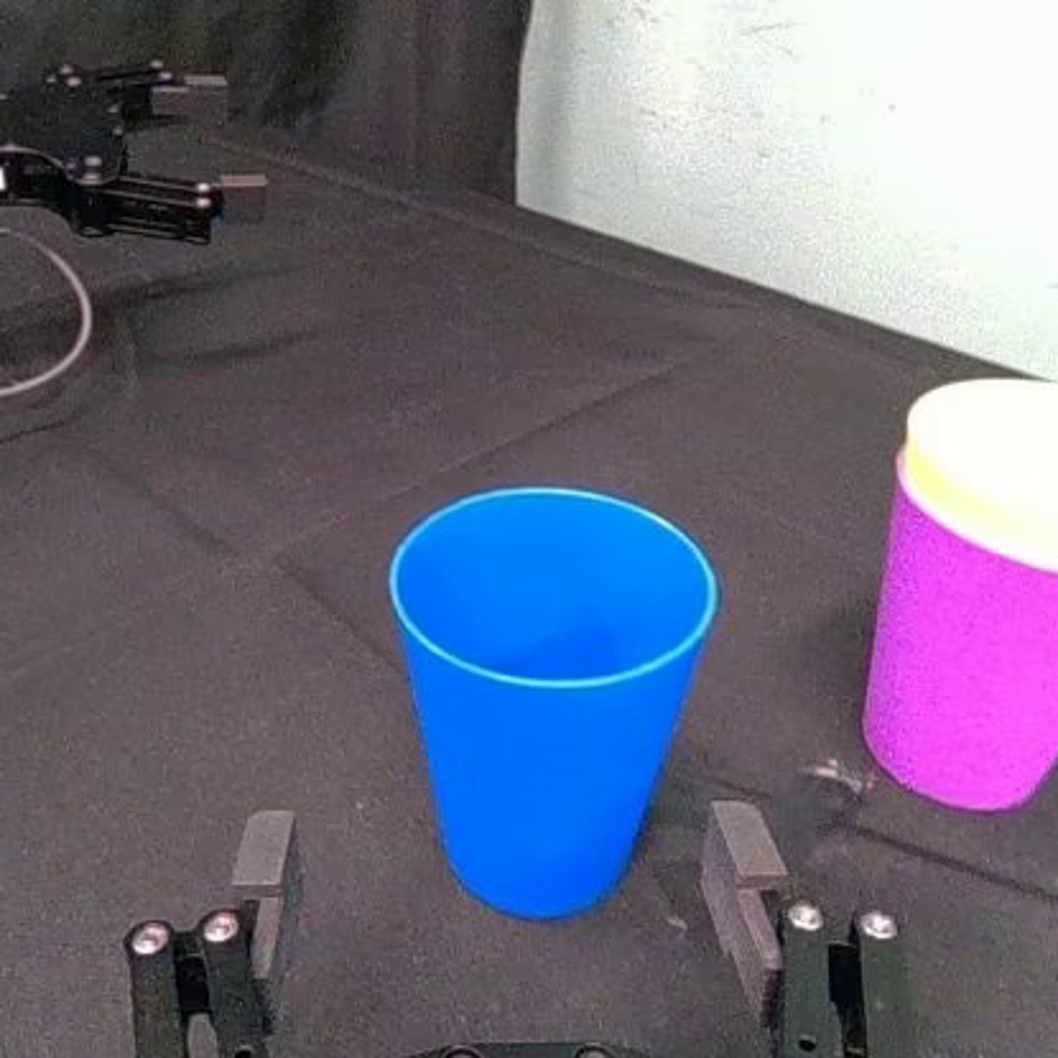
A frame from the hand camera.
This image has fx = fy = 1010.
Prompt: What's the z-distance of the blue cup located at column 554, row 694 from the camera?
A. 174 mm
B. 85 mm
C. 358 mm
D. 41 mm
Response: A.

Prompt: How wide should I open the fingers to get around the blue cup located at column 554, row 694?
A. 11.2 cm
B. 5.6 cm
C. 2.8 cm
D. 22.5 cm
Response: B.

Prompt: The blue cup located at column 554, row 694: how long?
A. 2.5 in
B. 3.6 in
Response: B.

